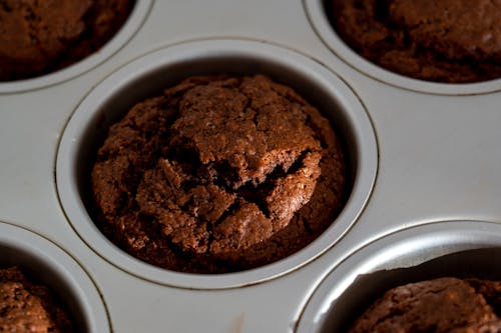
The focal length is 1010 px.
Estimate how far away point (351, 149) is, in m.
0.24
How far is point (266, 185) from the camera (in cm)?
22.8
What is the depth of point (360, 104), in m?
0.24
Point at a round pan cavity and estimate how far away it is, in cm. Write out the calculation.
Pixel: (203, 64)
Edges: (59, 157), (369, 124)
Apparent size = sqrt((369 - 59)^2 + (157 - 124)^2) = 312 px
Physical size ≈ 7.6 cm
Distance from the camera = focal length * physical size / apparent size = 1010 * 7.6 / 312 = 24.6 cm
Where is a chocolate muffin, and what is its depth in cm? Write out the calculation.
Pixel: (217, 175)
Edges: (93, 193), (342, 159)
Apparent size = sqrt((342 - 93)^2 + (193 - 159)^2) = 251 px
Physical size ≈ 5.7 cm
Distance from the camera = focal length * physical size / apparent size = 1010 * 5.7 / 251 = 22.9 cm
